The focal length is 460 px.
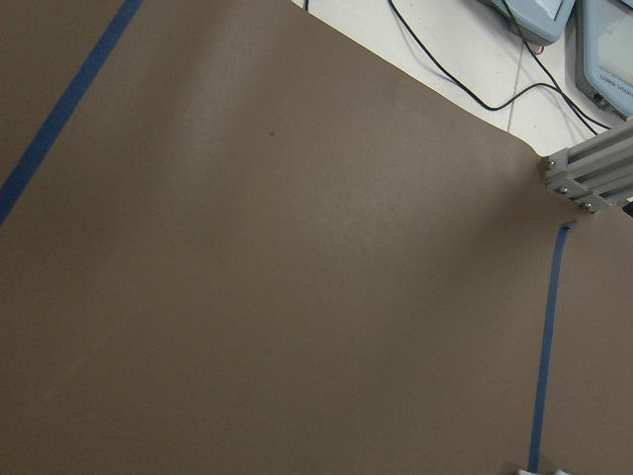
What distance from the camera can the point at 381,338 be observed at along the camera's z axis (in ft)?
1.057

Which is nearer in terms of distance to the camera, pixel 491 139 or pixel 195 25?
pixel 195 25

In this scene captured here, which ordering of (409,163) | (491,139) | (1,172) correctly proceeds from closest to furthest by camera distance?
(1,172) → (409,163) → (491,139)

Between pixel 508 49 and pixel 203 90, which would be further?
pixel 508 49

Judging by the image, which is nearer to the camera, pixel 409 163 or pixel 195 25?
pixel 195 25

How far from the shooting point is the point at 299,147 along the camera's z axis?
1.099ft

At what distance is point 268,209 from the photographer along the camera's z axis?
31.3 cm

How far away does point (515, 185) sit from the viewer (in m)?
0.413

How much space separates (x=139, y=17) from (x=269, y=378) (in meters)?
0.254

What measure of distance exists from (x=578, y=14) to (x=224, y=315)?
729 mm

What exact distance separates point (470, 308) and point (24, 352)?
29.7 cm

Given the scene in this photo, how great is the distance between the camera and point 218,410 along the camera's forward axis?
267 millimetres

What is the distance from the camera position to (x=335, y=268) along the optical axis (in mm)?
322

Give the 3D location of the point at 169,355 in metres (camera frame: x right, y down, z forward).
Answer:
(-0.085, 0.066, 0.264)

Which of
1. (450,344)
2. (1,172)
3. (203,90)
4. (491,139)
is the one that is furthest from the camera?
(491,139)

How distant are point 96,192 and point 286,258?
0.123m

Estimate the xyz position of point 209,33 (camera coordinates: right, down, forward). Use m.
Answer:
(-0.077, -0.148, 0.328)

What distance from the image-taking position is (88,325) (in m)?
0.252

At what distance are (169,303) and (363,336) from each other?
131mm

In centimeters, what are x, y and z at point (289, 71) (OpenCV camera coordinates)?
(-2.1, -12.7, 34.8)

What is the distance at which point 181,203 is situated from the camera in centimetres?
29.0

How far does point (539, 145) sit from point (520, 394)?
0.371 metres

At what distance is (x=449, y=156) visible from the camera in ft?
1.283
